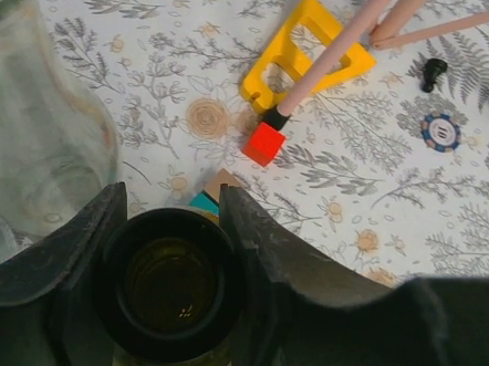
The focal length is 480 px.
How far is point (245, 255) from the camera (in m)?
0.101
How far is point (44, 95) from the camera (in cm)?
16.6
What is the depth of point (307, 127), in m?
0.438
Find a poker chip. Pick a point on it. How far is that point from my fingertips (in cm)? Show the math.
Where the fingertips would meet: at (178, 196), depth: about 14.9 cm
Poker chip: at (439, 128), depth: about 45.5 cm
Forward = object depth - fingertip depth = 45.5 - 14.9 = 30.6 cm
Right of the fingertips: about 24.6 cm
Down from the fingertips: about -2.6 cm
Straight-line distance = sqrt(forward^2 + right^2 + down^2) = sqrt(30.6^2 + 24.6^2 + (-2.6)^2) = 39.3 cm
